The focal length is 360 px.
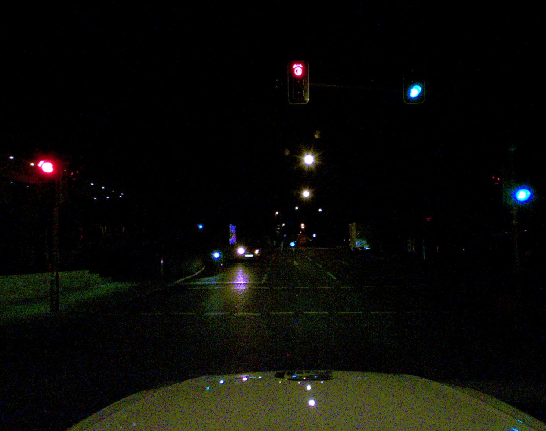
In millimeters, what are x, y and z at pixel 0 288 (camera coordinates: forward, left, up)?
(8342, 6051, -1628)

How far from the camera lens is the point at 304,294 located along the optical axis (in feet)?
31.4

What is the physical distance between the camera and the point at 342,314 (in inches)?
276

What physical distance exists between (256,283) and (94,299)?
16.1 ft

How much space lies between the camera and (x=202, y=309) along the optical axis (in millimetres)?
7876

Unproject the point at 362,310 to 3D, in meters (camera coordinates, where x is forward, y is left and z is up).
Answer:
(7.26, -1.90, -1.98)

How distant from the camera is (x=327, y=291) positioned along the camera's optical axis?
1018cm

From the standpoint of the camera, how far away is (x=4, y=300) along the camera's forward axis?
843 centimetres

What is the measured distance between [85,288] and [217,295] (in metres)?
4.27

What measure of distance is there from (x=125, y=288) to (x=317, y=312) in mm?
6545

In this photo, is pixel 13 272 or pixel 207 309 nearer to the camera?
pixel 207 309

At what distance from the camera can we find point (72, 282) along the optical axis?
10725 mm

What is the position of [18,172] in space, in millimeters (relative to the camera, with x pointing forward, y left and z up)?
(8989, 6012, 990)

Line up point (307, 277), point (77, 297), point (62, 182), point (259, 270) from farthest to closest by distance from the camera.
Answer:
point (259, 270) → point (307, 277) → point (77, 297) → point (62, 182)

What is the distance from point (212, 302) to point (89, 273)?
524 centimetres

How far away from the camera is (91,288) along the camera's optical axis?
11.1 m

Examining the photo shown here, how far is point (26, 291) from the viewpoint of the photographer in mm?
8964

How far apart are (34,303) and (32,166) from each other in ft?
10.3

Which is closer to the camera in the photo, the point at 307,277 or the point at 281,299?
the point at 281,299

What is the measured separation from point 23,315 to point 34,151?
4.29m

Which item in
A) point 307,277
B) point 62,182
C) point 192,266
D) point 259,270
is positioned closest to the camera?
point 62,182

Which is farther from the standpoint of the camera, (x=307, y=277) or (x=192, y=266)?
(x=192, y=266)

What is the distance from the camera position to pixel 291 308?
7.62 meters
